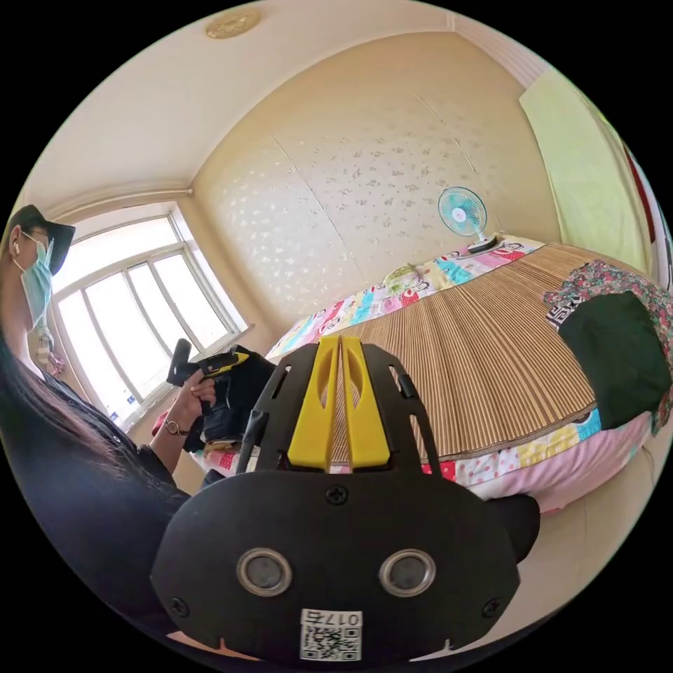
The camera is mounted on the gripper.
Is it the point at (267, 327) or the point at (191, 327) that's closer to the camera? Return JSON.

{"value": "point at (191, 327)"}

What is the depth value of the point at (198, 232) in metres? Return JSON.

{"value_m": 1.77}

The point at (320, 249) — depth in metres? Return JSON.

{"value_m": 1.67}

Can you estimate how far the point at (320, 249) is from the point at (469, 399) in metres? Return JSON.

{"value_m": 1.71}

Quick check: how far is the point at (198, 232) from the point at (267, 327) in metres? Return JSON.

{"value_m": 1.47}

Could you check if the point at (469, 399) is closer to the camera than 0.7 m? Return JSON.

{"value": true}

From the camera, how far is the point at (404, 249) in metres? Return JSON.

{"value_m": 1.44}

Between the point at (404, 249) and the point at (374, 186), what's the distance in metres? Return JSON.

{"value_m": 0.58}

